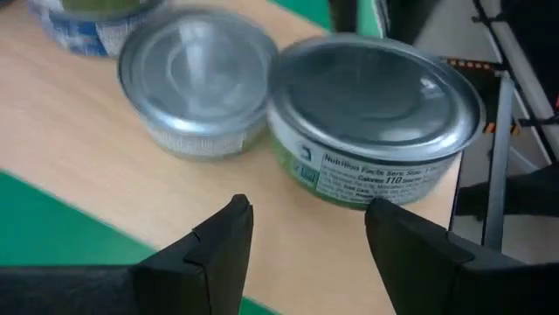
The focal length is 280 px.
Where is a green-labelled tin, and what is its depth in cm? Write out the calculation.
Pixel: (376, 114)
Endpoints: (267, 108), (475, 138)
Size in the image = √((475 − 267)² + (138 − 108)²) = 210 px
Actual size ≈ 7.4 cm
Distance = focal length × actual size / size in the image = 280 × 7.4 / 210 = 9.9 cm
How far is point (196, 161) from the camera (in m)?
0.155
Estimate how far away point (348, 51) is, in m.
0.118
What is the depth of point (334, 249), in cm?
15.0
